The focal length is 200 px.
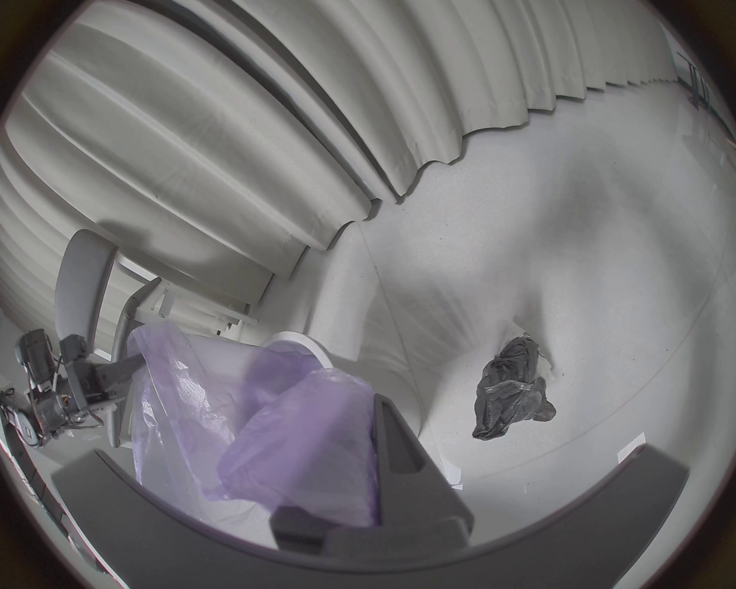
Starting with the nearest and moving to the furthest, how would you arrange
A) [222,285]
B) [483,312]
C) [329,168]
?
[483,312]
[329,168]
[222,285]

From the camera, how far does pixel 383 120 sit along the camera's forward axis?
39.9cm

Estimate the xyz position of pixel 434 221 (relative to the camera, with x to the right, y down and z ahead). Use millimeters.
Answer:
(170, -186, 473)

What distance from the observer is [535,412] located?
16.9 cm

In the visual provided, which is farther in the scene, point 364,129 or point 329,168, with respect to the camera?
point 329,168

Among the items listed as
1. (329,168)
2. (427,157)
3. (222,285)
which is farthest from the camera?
(222,285)

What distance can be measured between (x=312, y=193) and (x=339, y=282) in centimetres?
27.9

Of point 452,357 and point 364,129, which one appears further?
point 364,129

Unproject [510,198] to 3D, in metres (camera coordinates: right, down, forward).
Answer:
(0.334, -0.224, 0.371)

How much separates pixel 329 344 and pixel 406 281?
25.4 centimetres

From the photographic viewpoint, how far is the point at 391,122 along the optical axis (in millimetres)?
419

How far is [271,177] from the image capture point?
1.503 ft

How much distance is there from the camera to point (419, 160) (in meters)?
0.529

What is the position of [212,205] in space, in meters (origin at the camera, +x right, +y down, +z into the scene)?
(-0.466, -0.268, 0.471)

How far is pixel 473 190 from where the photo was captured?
0.437 metres

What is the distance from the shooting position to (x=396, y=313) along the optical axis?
43.2cm

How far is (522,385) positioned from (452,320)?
222 mm

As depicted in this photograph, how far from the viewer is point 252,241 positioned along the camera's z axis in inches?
23.47

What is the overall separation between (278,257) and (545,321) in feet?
2.525

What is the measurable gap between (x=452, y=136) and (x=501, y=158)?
0.152 meters

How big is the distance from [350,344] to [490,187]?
527 millimetres

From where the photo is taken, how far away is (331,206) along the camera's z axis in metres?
0.586
